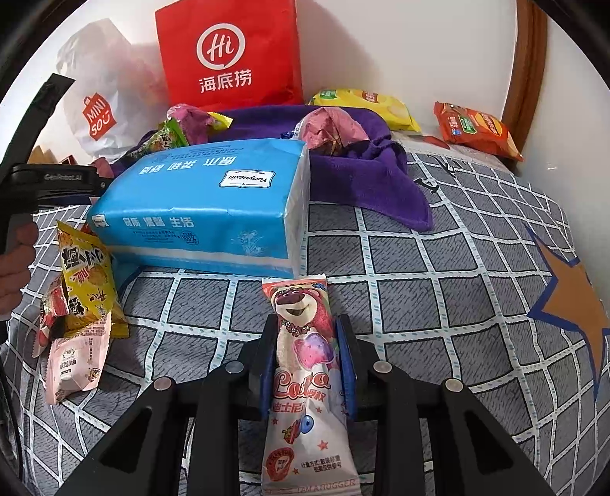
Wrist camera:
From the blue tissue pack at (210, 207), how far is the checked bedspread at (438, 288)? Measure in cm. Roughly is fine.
~14 centimetres

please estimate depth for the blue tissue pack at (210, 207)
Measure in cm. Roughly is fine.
~11 centimetres

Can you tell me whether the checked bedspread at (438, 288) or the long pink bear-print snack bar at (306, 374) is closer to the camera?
The long pink bear-print snack bar

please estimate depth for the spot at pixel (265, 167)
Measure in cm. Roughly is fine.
~12 centimetres

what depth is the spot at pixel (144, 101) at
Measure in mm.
~302 millimetres

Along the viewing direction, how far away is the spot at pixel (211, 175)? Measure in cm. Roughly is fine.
~12 centimetres

